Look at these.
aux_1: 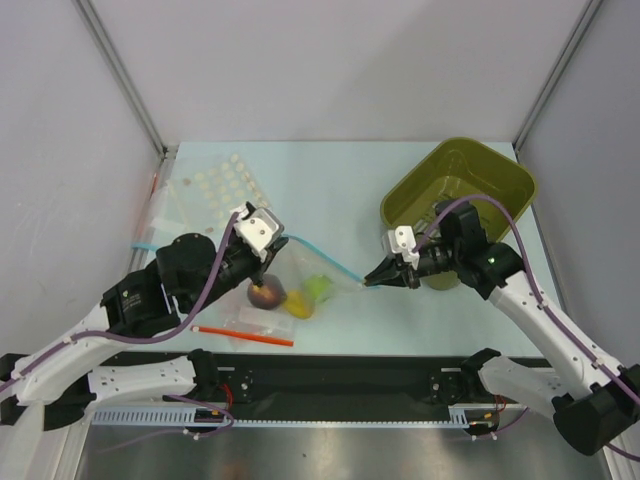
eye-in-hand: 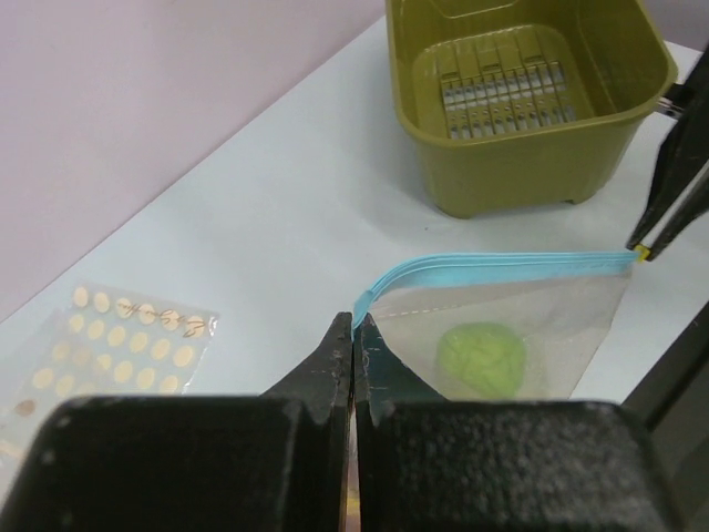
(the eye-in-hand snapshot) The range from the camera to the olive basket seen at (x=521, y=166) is 46.6 cm.
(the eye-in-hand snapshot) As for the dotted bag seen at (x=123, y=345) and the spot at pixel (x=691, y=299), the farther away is the dotted bag seen at (x=123, y=345).
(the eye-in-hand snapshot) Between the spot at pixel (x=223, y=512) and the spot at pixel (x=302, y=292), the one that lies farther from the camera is the spot at pixel (x=302, y=292).
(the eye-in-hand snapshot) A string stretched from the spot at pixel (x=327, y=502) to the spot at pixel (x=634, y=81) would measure 58.5 cm.
